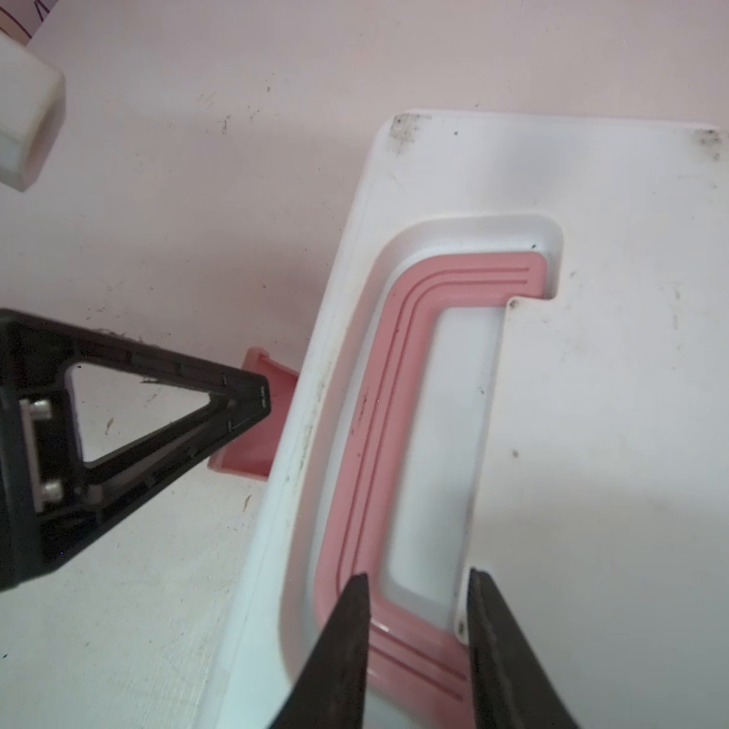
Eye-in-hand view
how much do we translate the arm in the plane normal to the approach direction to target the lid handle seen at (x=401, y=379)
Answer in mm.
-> left by 2 millimetres, up by 18 millimetres
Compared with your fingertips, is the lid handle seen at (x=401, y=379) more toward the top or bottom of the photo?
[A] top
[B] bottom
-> A
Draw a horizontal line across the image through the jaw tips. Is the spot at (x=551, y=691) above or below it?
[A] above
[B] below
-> B
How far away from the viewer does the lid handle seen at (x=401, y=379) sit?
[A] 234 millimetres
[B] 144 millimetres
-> B
